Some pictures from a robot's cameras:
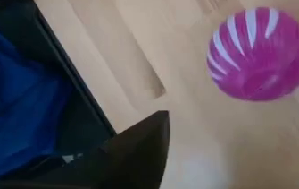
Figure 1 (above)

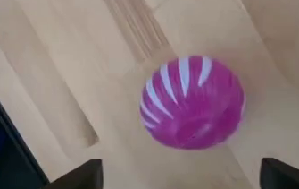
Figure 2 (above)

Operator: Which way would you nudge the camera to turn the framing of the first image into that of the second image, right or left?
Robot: right
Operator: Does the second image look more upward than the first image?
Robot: yes
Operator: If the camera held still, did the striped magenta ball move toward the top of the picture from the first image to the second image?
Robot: no
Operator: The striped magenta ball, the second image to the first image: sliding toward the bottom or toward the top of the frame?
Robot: toward the top
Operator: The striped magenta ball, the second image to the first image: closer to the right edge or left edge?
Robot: right edge
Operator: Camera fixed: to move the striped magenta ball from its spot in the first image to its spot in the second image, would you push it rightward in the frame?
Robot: no
